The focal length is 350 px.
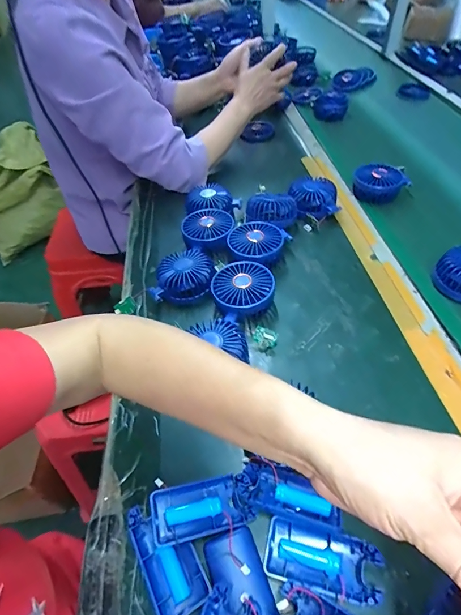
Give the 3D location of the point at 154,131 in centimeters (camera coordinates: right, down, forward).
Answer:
(-13.5, -31.6, 62.4)

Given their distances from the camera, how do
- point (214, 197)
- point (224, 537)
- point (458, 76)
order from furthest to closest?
1. point (458, 76)
2. point (214, 197)
3. point (224, 537)

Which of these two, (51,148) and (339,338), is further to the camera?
(51,148)

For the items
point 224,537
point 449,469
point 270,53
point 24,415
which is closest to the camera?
point 449,469

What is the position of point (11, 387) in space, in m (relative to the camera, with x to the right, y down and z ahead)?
(-0.138, 0.050, 0.219)

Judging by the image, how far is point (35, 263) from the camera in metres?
1.56

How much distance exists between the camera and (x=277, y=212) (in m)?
0.57

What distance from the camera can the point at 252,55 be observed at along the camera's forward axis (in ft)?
2.31

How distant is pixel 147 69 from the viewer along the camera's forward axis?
28.51 inches

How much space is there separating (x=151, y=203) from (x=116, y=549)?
0.57 metres

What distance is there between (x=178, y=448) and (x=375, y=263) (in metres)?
0.39

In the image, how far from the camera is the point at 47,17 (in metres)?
0.46

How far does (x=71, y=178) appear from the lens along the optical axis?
3.031 feet

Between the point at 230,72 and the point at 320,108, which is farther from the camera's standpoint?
the point at 320,108

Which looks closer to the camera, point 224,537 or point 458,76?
point 224,537

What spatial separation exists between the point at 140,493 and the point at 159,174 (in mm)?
539

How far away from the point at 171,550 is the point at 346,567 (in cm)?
15.3

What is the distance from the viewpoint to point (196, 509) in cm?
32.0

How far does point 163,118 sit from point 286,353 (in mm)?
468

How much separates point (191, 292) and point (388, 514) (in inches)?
14.69

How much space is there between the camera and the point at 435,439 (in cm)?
19.1

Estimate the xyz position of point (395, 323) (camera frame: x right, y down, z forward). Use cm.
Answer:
(21.8, 2.1, 46.1)

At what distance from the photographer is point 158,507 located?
31.7 centimetres
